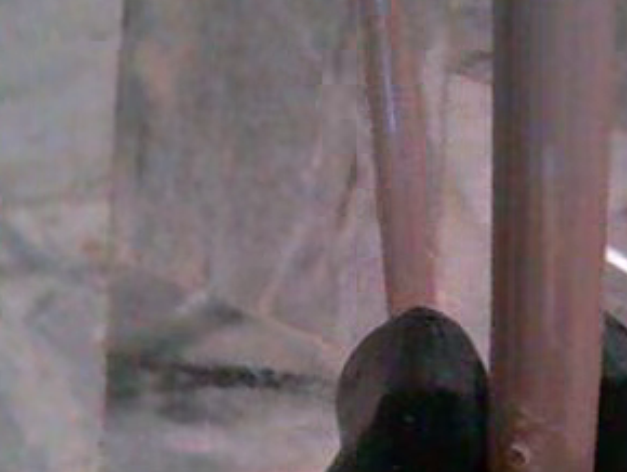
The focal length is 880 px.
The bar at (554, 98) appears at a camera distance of 0.062 m.
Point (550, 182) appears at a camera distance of 0.062 m.
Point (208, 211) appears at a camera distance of 0.785 m.
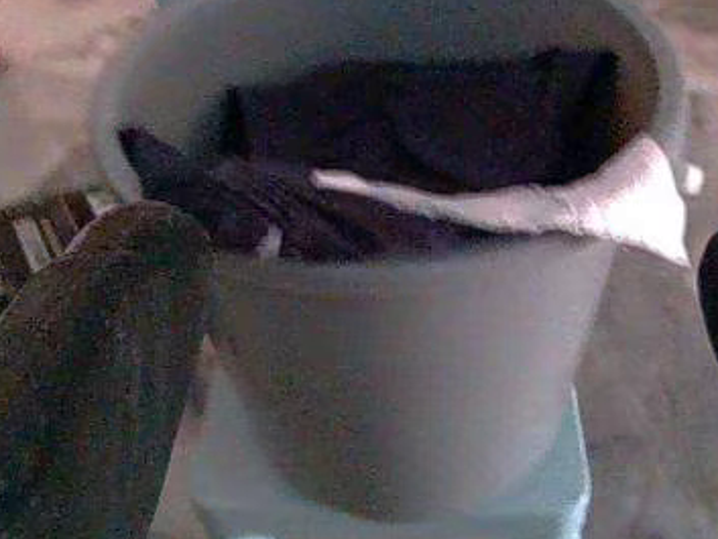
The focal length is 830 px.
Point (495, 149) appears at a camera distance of 0.463 m.
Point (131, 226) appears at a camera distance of 0.092 m.
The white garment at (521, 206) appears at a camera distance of 0.323 m.
